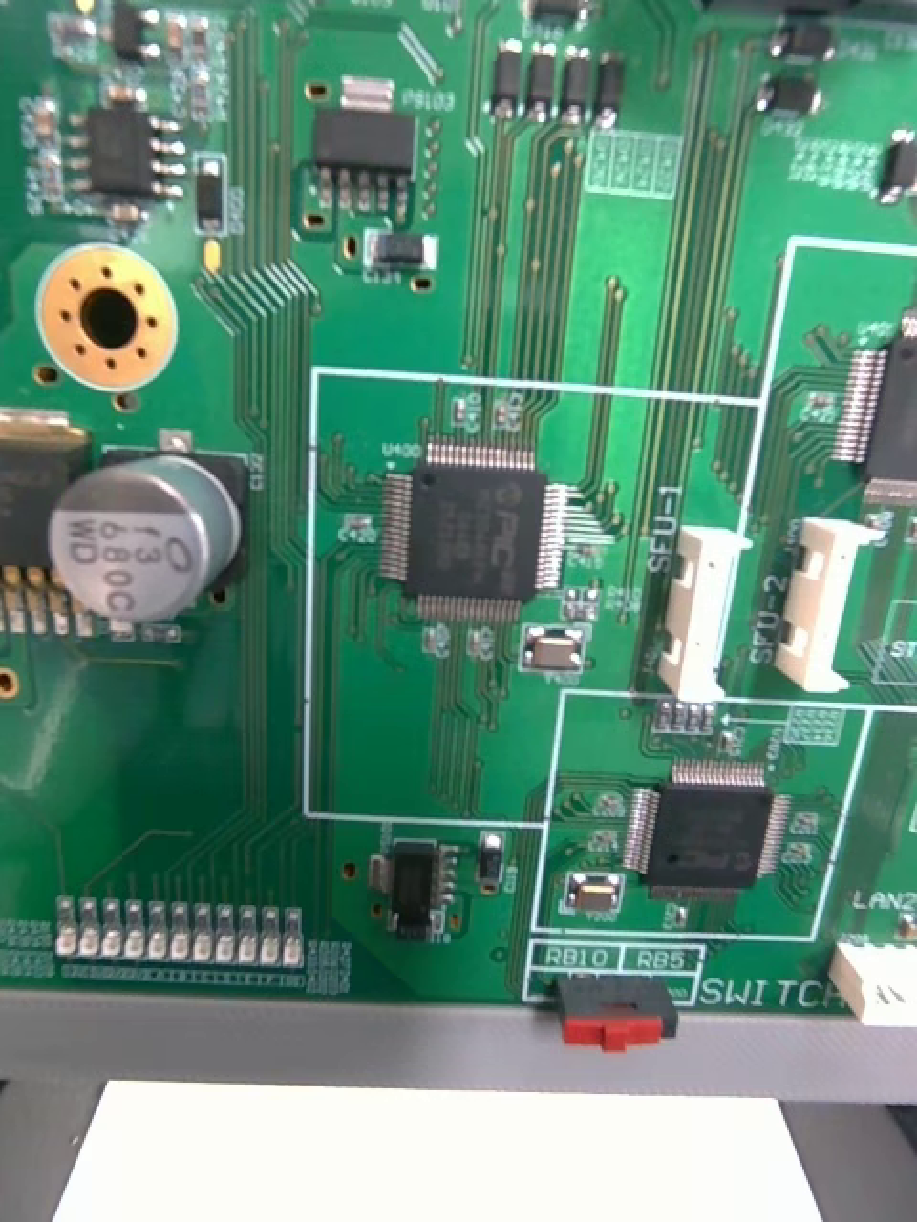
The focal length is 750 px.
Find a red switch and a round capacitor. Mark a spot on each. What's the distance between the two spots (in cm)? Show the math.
Red switch: at (618, 1007), depth ~ 6.5 cm
Round capacitor: at (144, 543), depth ~ 4.7 cm
Gap across the image ~ 5.2 cm
Depth gap = 6.5 - 4.7 = 1.8 cm
Total distance = sqrt(gap across the image**2 + depth gap**2) = sqrt(5.2**2 + 1.8**2) = 5.5 cm
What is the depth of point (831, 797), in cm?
6.4
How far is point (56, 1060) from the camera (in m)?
0.071
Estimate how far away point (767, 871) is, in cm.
6.6
